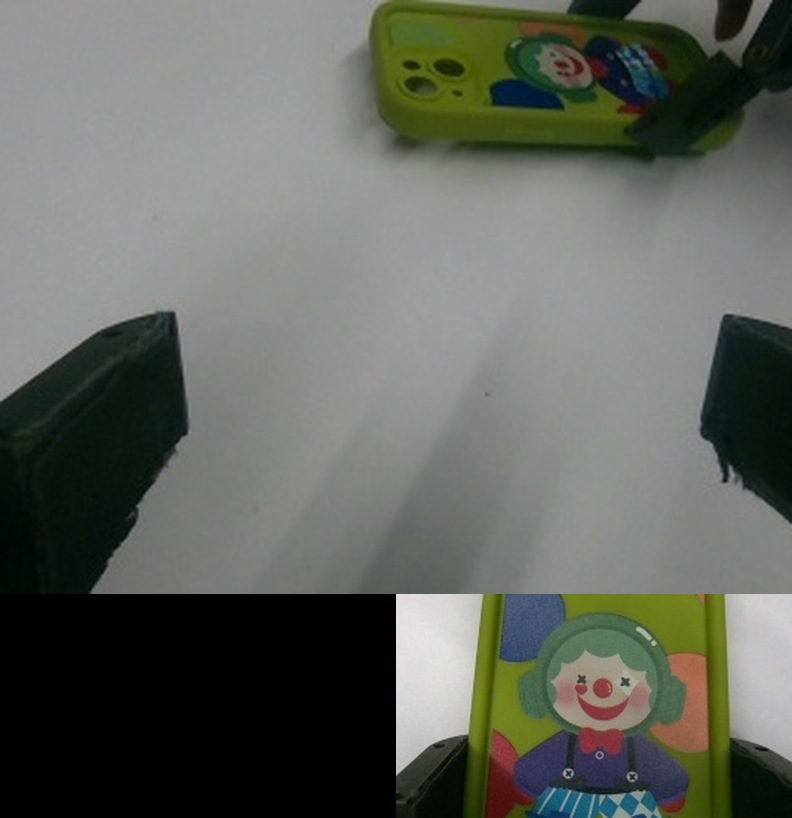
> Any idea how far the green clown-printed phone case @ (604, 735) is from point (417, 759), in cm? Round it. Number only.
5
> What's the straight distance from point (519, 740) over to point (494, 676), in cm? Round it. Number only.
2
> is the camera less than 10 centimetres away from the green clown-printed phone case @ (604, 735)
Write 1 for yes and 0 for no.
1
